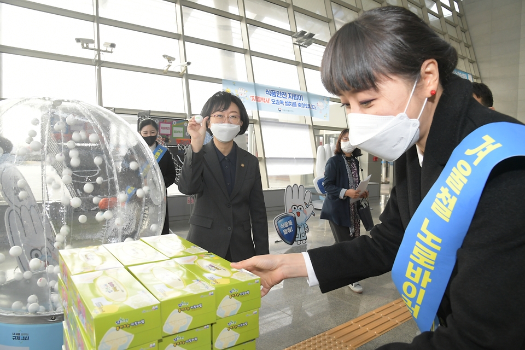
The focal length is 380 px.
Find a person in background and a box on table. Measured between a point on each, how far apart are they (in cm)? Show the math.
Person in background: pixel (224, 183), depth ≈ 195.8 cm
Box on table: pixel (177, 295), depth ≈ 80.3 cm
Gap across the image ≈ 20.9 cm
Depth gap = 195.8 − 80.3 = 115.5 cm
Straight-line distance = √(gap across the image² + depth gap²) = √(20.9² + 115.5²) = 117.4 cm
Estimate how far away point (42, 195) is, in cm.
132.7
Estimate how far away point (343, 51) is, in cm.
93.9
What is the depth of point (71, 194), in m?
1.361
